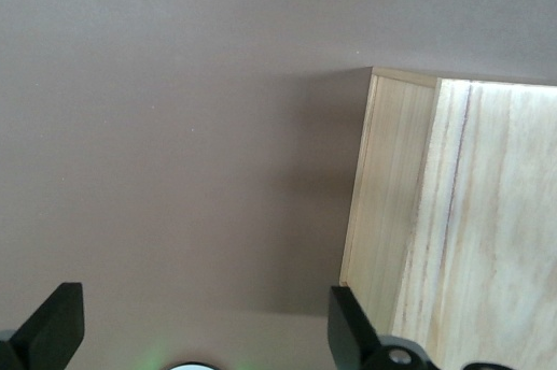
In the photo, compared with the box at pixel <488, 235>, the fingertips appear lower.
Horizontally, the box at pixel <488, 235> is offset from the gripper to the right.
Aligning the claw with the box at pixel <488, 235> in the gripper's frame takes 271 mm right and 44 mm down.
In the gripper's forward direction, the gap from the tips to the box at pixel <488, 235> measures 256 mm.
